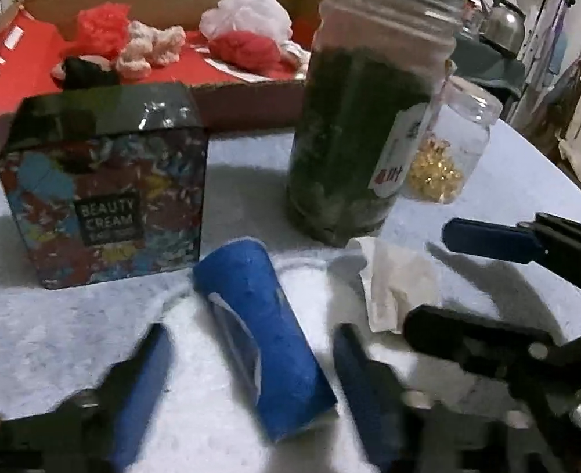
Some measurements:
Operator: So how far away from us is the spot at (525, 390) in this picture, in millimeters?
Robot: I'd say 83 millimeters.
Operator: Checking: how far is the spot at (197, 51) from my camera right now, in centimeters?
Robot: Around 31.7 centimeters.
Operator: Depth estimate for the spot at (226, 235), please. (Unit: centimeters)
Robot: Estimated at 16.0 centimeters.
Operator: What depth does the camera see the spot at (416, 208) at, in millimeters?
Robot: It's about 210 millimeters away.
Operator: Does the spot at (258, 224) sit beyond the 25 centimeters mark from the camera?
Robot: nope
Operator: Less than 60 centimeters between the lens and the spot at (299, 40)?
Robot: yep
